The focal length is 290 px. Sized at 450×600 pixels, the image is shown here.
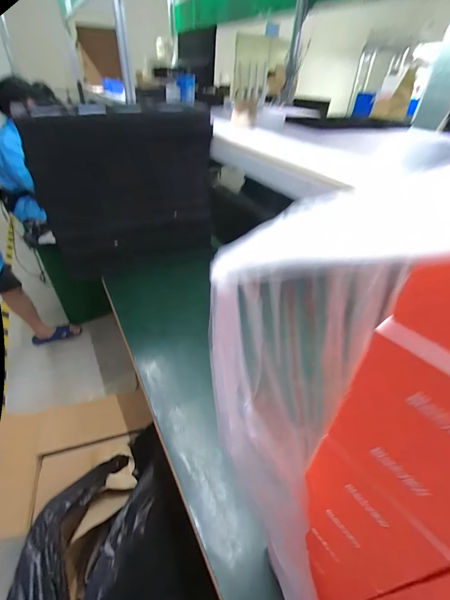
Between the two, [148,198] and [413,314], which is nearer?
[413,314]

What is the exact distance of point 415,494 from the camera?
16.9 cm

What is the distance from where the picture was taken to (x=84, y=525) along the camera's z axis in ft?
2.06

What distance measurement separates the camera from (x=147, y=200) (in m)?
0.89

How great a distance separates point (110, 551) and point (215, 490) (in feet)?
0.73

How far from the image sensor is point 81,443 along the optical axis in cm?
89.9

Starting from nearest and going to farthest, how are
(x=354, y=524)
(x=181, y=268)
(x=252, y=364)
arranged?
(x=252, y=364), (x=354, y=524), (x=181, y=268)

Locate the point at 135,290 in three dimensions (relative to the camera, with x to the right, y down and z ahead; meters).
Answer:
(-0.330, -0.035, 1.047)

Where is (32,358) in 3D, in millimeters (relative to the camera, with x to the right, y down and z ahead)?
(-1078, 328, 1595)

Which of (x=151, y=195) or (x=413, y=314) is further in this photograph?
(x=151, y=195)

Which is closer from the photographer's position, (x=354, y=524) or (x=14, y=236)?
(x=354, y=524)

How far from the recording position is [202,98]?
70.66 inches

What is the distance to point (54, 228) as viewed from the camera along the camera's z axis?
0.84m

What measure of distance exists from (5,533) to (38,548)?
0.810 ft

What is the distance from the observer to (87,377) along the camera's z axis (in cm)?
153.2

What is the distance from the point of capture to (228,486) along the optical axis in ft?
1.58

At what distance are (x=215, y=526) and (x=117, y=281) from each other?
0.80 metres

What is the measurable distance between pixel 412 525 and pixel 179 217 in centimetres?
92.7

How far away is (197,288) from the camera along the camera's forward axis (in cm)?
104.6

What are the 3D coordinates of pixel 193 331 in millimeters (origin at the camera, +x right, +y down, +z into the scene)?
(-124, 124, 1117)

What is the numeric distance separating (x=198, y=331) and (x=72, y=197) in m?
0.60

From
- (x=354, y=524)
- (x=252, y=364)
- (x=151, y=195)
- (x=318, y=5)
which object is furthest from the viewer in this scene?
(x=318, y=5)

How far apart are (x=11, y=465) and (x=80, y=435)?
188 millimetres
